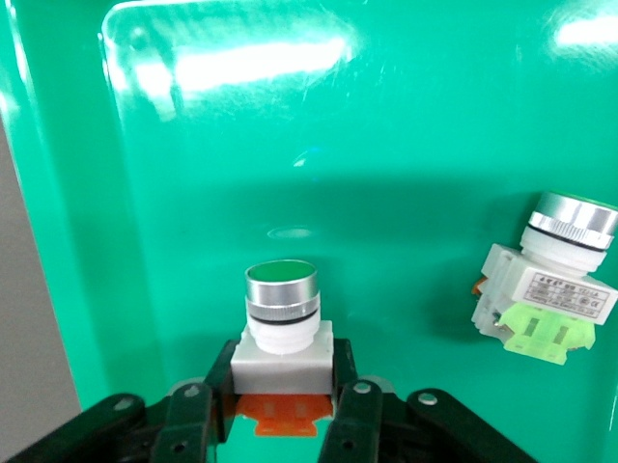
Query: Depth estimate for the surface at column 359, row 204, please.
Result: Approximately 15.6 centimetres
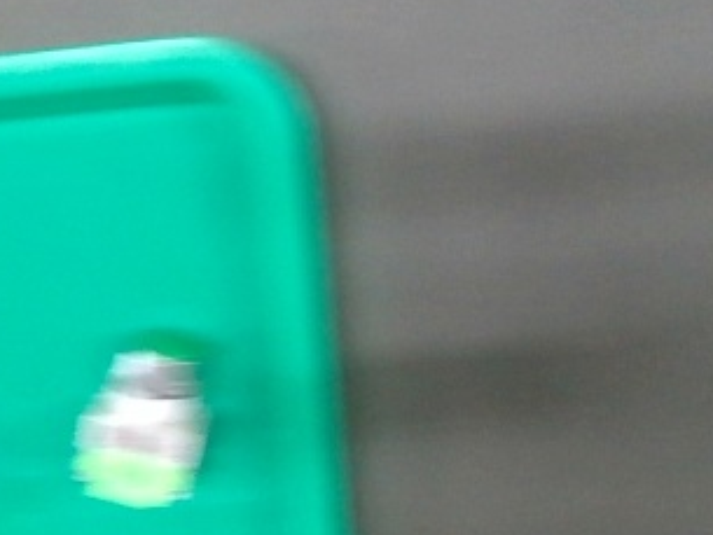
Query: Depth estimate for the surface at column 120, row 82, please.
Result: Approximately 29.5 centimetres
